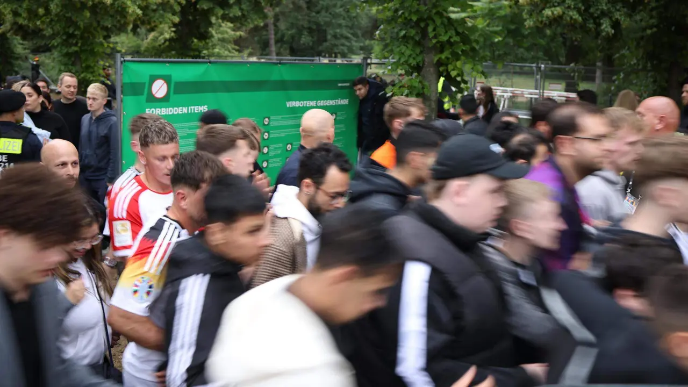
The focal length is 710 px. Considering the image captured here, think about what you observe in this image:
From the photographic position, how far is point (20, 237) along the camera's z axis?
84.4 inches

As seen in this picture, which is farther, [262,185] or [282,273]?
[262,185]

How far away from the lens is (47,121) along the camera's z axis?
28.5 ft

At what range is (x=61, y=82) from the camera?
33.9 feet

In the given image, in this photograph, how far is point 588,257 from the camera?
3.84 m

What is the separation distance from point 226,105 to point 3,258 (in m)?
7.39

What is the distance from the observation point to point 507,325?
106 inches

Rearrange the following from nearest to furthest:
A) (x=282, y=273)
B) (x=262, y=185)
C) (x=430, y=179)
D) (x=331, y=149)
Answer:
(x=430, y=179)
(x=282, y=273)
(x=331, y=149)
(x=262, y=185)

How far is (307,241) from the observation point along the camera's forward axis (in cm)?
379

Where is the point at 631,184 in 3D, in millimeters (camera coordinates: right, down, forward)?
(2111, -65, 5191)

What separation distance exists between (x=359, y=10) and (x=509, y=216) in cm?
749

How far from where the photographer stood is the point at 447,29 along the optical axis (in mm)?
10008

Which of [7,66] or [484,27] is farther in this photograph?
[7,66]

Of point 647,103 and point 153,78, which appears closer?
point 647,103

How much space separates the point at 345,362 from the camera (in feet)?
6.44

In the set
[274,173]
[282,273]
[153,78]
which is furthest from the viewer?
[274,173]

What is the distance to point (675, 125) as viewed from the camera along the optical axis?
6434 mm

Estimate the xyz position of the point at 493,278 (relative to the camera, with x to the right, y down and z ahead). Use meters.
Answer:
(0.56, 0.32, 2.65)

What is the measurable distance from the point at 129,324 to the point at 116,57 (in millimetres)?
5220

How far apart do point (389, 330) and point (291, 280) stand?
21.9 inches

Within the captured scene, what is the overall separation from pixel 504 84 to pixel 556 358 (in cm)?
1959

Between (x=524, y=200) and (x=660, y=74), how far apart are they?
12719mm

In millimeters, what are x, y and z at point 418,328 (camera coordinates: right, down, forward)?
(254, 456, 2398)
